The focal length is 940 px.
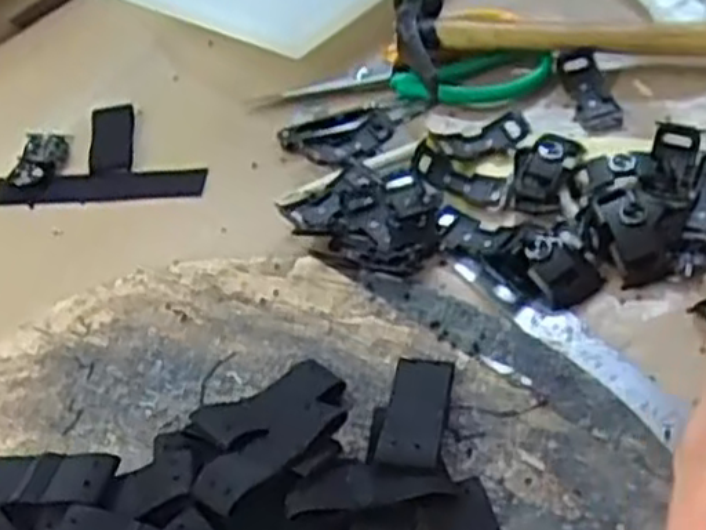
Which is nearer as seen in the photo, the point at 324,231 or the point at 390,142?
the point at 324,231

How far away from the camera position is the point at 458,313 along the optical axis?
1.482ft

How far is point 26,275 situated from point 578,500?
1.084 feet

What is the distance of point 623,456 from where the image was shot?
0.39 metres

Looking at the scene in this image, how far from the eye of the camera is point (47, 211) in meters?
0.57

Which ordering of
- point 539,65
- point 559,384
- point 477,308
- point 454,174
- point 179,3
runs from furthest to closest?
point 179,3, point 539,65, point 454,174, point 477,308, point 559,384

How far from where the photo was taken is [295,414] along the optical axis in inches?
15.53

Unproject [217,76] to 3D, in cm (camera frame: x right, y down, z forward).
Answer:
(-9.4, -13.1, 65.6)

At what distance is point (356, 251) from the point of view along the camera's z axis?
0.51 meters

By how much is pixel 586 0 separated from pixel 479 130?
0.686 feet

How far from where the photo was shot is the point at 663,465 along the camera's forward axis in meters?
0.38

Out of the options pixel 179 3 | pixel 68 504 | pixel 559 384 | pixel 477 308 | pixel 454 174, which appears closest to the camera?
pixel 68 504

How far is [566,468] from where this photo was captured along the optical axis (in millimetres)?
385

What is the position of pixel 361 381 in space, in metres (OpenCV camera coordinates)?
(0.004, 0.053, 0.428)

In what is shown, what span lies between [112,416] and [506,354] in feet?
0.60

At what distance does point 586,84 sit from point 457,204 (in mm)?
142

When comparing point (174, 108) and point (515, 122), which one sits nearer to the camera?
point (515, 122)

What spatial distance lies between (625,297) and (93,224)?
0.31 metres

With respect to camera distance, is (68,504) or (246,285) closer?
(68,504)

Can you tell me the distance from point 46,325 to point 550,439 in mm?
255

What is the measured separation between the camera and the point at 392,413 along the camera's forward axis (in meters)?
0.39

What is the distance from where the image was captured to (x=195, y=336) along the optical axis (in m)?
0.46

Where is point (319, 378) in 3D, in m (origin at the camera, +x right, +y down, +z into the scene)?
(-0.015, 0.051, 0.417)
